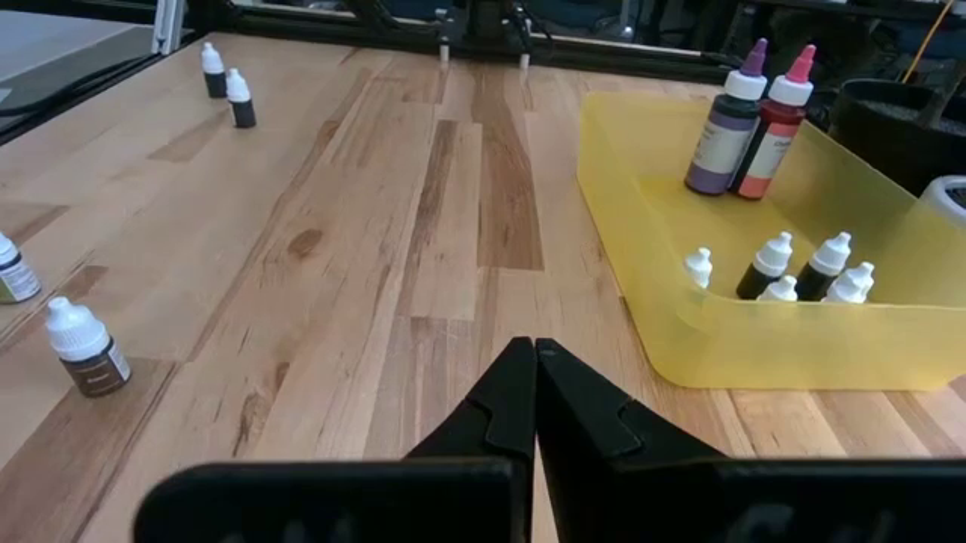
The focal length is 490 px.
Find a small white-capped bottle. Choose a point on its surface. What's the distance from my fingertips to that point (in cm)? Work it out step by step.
Where the fingertips would meet: at (528, 356), depth ≈ 10.9 cm
Small white-capped bottle: at (82, 341), depth ≈ 20.2 cm
Forward = object depth - fingertip depth = 20.2 - 10.9 = 9.3 cm
Right of the fingertips ≈ -17.8 cm
Down from the fingertips ≈ 1.0 cm
Straight-line distance = sqrt(forward^2 + right^2 + down^2) = sqrt(9.3^2 + (-17.8)^2 + 1.0^2) = 20.1 cm
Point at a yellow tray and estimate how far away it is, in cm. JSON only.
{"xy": [722, 341], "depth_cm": 22.7}
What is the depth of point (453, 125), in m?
0.49
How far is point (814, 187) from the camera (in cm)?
37.6
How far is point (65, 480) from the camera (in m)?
0.19
